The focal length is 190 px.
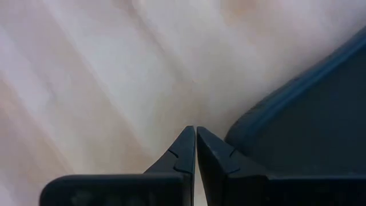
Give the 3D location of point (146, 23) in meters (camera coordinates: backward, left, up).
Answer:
(-0.115, 0.022, 0.050)

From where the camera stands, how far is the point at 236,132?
110mm

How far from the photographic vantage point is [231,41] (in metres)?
0.116

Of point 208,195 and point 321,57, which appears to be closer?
point 208,195

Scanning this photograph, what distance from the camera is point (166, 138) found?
109 millimetres

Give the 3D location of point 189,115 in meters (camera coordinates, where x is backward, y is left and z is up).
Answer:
(-0.111, -0.004, -0.007)

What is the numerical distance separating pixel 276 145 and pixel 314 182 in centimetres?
8.9

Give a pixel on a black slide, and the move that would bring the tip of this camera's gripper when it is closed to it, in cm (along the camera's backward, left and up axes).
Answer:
(308, 137), offset (-0.8, -7.0, -0.3)

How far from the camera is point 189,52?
11.4 centimetres

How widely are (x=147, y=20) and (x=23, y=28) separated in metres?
0.075

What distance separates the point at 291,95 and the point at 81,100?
128mm

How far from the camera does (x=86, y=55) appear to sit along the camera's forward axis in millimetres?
112

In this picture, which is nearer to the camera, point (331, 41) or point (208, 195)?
point (208, 195)

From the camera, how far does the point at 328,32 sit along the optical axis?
0.119 metres

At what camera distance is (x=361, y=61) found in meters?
0.119

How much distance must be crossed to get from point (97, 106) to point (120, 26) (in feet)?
0.167

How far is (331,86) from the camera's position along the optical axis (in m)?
0.118
